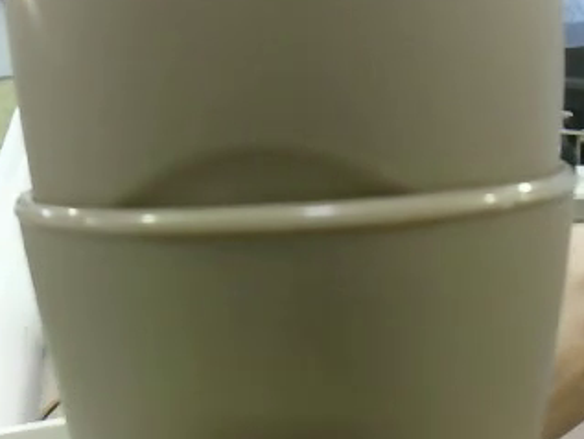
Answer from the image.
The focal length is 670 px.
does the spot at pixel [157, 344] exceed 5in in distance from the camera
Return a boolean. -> false
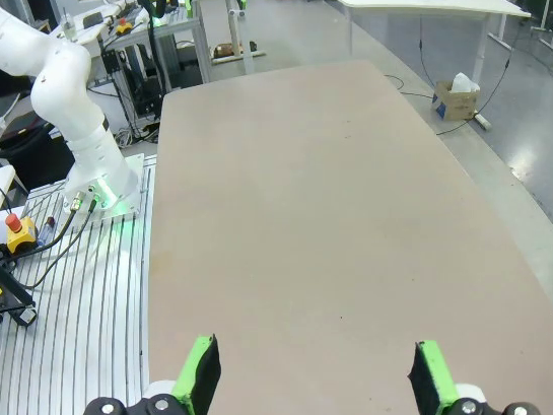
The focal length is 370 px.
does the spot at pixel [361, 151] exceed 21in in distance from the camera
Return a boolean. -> true
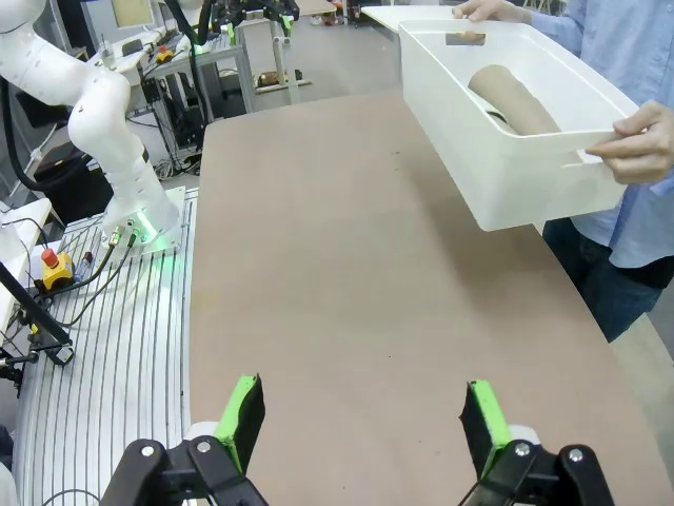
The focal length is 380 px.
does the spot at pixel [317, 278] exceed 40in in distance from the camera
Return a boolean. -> false
